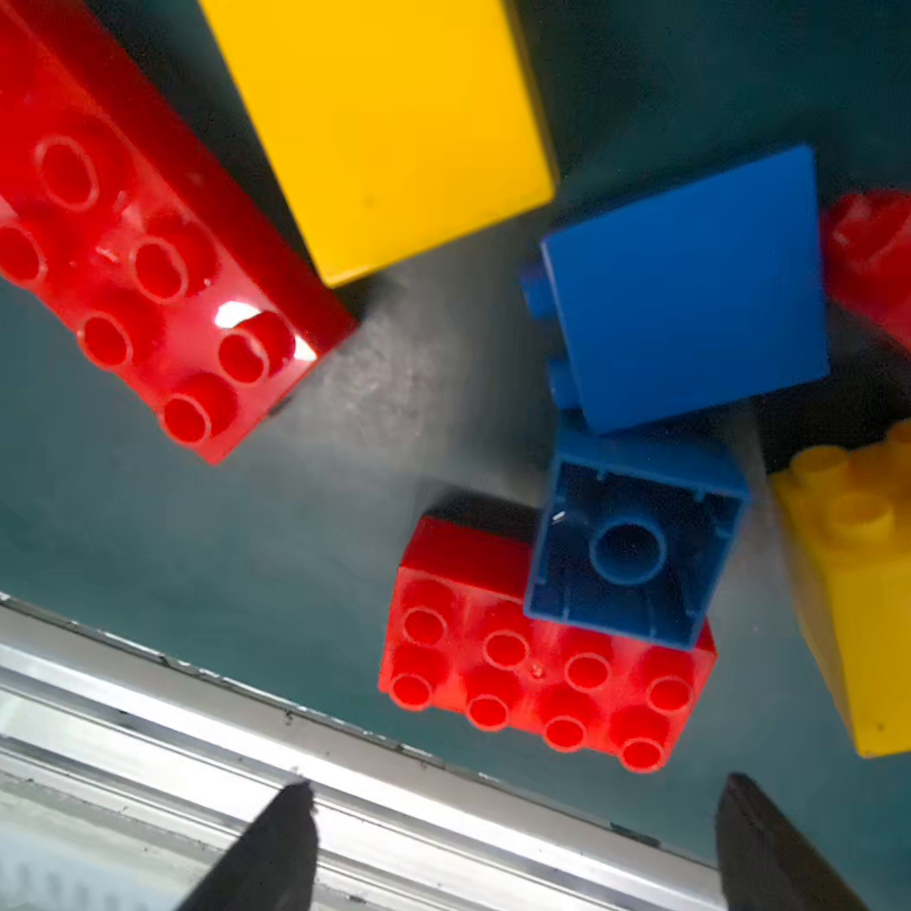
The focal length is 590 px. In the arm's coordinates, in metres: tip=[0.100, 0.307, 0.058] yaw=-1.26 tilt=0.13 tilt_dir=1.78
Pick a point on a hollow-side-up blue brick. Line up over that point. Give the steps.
Hollow-side-up blue brick: at (634, 540)
Where the gripper would land: (512, 688)
Error right in the image ≈ 0.021 m
Error up in the image ≈ 0.032 m
Image right, in the arm's axes = (cos(yaw), sin(yaw)) = (cos(-1.26), sin(-1.26)) = (0.306, -0.952)
Image up, in the arm's axes = (-sin(yaw), cos(yaw)) = (0.952, 0.306)
Move = error right · image right + error up · image up = 0.021 · (0.306, -0.952) + 0.032 · (0.952, 0.306) = (0.037, -0.010) m
New position = tip + move = (0.100, 0.307) + (0.037, -0.010) = (0.137, 0.297) m
Distance to move = √(0.037² + (-0.010)²) = 0.038 m
Lined up already (within 0.02 m)? 0.038 ≥ 0.02, so no
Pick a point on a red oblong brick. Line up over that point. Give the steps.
Red oblong brick: at (545, 670)
Where the gripper would land: (512, 688)
Error right in the image ≈ 0.006 m
Error up in the image ≈ 0.003 m
Image right, in the arm's axes = (cos(yaw), sin(yaw)) = (cos(-1.26), sin(-1.26)) = (0.306, -0.952)
Image up, in the arm's axes = (-sin(yaw), cos(yaw)) = (0.952, 0.306)
Move = error right · image right + error up · image up = 0.006 · (0.306, -0.952) + 0.003 · (0.952, 0.306) = (0.005, -0.005) m
New position = tip + move = (0.100, 0.307) + (0.005, -0.005) = (0.105, 0.302) m
Distance to move = √(0.005² + (-0.005)²) = 0.007 m
Lined up already (within 0.02 m)? 0.007 < 0.02, so yes
